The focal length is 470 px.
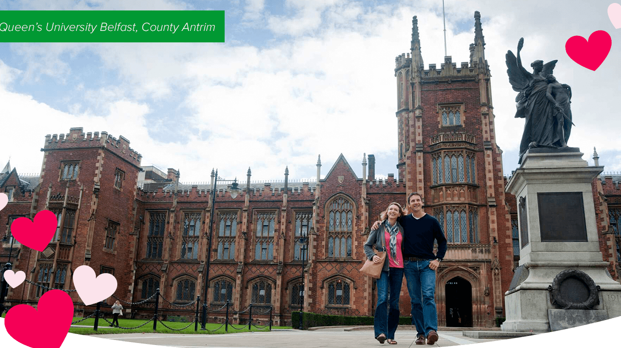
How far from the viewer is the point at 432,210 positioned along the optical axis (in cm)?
2856

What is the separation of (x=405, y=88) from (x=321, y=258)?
522 inches

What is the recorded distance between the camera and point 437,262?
5.21 m

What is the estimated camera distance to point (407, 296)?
2725 centimetres

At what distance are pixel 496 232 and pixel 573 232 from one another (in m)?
20.8

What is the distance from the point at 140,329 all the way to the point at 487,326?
18.6m

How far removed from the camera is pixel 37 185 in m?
31.0

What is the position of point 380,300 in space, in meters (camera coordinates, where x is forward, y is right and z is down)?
(5.56, 0.82, 1.48)

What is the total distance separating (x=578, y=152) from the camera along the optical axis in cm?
829

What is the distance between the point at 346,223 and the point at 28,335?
29.1m

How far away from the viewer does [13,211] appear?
32163 millimetres

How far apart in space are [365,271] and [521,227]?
461 centimetres

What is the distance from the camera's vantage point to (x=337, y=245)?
30.8m

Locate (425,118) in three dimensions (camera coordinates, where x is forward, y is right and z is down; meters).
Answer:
(30.57, 7.36, -3.58)

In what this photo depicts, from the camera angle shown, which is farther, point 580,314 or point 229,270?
point 229,270

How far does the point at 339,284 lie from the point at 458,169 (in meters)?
10.3

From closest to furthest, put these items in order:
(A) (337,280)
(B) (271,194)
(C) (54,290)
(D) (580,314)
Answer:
(C) (54,290)
(D) (580,314)
(A) (337,280)
(B) (271,194)

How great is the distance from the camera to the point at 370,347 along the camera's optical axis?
4.38 meters

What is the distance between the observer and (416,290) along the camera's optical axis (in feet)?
18.0

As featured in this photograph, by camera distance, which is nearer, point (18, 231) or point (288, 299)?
point (18, 231)

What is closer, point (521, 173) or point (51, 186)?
point (521, 173)

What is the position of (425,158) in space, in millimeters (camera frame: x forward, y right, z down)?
(29578, 7127, -945)

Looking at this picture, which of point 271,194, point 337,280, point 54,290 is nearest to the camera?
point 54,290
